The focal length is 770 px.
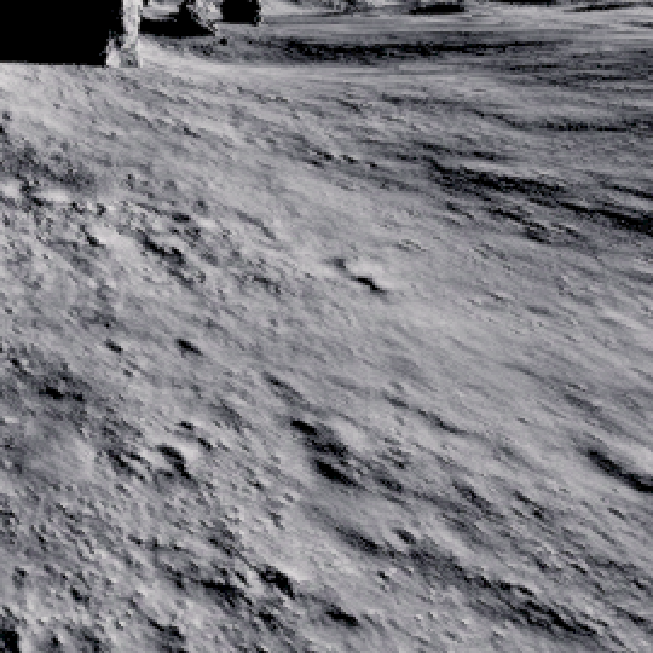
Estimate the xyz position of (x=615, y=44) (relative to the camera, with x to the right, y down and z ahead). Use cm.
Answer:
(2445, -2486, 7327)

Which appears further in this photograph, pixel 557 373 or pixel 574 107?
pixel 574 107

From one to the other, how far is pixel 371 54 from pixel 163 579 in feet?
254

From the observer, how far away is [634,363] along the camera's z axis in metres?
17.2

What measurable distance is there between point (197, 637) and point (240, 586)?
98 centimetres

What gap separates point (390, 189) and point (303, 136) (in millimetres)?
7311

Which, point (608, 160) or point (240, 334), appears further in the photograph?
point (608, 160)

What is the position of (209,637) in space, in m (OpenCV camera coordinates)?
(-1.32, 3.38, 8.48)

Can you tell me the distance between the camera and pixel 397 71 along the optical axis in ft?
222

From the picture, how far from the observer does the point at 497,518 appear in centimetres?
1164

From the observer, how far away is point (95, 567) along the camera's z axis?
29.4 ft

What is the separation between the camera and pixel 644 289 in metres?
21.5

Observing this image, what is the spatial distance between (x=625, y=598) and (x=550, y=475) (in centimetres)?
256

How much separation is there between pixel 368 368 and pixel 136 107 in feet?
73.5

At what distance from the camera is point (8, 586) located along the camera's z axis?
328 inches

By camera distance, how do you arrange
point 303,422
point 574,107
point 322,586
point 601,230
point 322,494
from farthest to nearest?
1. point 574,107
2. point 601,230
3. point 303,422
4. point 322,494
5. point 322,586

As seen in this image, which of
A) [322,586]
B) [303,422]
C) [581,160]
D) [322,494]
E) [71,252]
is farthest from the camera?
[581,160]

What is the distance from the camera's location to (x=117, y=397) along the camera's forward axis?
12436 mm

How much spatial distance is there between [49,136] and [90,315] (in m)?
14.3

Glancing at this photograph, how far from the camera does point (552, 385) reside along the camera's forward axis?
15828 millimetres

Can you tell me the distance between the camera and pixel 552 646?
9.59m

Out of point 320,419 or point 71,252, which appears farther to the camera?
point 71,252

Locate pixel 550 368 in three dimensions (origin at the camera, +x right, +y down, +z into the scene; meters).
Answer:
(4.22, 0.80, 16.49)
